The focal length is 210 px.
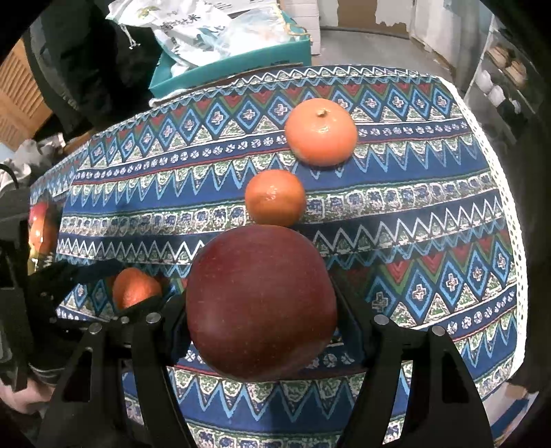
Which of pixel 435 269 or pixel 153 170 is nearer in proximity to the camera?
pixel 435 269

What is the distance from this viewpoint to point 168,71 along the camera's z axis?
0.408m

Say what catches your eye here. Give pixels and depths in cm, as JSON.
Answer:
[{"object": "apple", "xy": [261, 303], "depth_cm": 6.9}, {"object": "teal box", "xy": [241, 65], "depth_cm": 33.7}]

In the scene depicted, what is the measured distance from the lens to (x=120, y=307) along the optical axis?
0.466 ft

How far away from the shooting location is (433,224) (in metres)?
0.148

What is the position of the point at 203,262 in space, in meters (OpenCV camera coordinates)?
(-0.027, 0.017, 0.089)

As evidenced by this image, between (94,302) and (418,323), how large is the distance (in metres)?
0.335

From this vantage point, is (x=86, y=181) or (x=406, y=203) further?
(x=86, y=181)

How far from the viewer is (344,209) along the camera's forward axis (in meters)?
0.177

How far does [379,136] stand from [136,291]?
10.83 inches

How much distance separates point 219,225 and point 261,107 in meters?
0.143

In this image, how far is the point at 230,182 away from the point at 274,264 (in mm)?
147

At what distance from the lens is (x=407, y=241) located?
15.3cm

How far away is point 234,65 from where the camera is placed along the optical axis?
0.334m

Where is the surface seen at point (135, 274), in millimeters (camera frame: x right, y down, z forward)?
(-113, 44, 153)

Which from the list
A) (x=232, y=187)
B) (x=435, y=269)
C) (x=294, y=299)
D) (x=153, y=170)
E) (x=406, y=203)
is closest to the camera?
(x=294, y=299)

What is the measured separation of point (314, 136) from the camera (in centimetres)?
15.6

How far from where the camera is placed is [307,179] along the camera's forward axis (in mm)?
194
